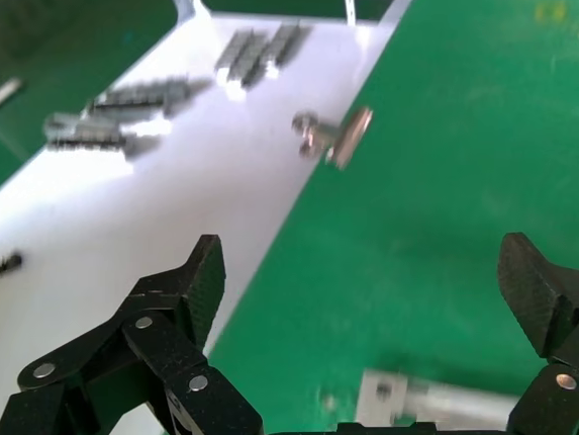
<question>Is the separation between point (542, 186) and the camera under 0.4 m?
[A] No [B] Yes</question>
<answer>[B]</answer>
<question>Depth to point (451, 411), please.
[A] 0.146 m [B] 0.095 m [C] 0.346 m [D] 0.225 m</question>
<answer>[D]</answer>
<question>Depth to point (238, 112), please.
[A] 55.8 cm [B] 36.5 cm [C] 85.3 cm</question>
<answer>[A]</answer>
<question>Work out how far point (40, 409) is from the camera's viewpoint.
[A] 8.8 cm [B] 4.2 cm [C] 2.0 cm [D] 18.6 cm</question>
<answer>[A]</answer>
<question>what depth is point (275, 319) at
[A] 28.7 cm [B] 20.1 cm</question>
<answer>[A]</answer>
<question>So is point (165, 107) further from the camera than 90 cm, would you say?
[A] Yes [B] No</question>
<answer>[B]</answer>
